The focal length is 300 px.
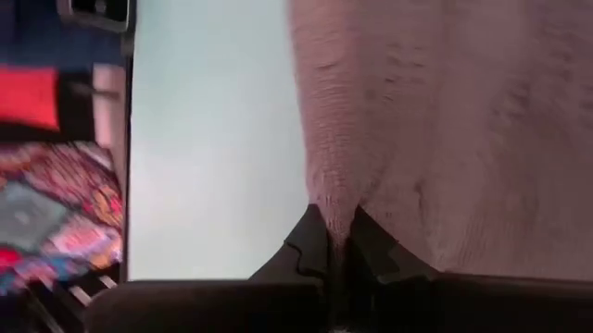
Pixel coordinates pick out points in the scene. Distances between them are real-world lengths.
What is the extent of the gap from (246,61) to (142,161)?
0.168 metres

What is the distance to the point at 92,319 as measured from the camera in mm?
34

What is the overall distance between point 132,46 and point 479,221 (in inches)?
12.88

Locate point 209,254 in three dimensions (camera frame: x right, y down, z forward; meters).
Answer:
(-0.079, 0.078, 0.267)

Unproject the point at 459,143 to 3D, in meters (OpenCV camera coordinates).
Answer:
(0.073, -0.011, 0.135)

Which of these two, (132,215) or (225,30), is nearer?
(225,30)

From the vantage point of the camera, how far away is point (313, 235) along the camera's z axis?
7.8 centimetres

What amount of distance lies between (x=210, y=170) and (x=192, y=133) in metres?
0.039

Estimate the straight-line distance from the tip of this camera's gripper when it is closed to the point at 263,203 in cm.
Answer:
12.3

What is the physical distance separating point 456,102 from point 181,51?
22.5 cm

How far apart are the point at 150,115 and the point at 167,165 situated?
5.3 cm

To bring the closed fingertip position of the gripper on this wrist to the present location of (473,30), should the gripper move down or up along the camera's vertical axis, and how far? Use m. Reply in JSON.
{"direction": "up", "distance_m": 0.079}

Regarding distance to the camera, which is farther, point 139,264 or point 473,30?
point 139,264

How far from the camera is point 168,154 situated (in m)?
0.285

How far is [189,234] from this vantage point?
0.920 ft

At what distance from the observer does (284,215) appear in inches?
8.53

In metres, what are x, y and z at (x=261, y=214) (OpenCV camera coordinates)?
(-0.028, 0.035, 0.229)

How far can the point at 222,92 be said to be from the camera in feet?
0.780

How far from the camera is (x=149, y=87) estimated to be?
28.8 centimetres

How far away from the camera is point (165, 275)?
309 millimetres

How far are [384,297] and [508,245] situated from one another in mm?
100

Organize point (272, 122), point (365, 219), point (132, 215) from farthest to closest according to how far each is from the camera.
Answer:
point (132, 215)
point (272, 122)
point (365, 219)

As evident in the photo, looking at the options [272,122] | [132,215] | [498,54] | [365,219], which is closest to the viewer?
[365,219]

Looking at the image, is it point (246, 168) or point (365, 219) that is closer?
point (365, 219)

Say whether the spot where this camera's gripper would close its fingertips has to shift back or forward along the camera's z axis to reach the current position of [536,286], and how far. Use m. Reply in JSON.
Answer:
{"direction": "back", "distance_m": 0.074}

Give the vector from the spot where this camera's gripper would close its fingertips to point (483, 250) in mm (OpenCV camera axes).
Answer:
(70, 17, 20)

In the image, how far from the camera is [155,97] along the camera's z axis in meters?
0.285
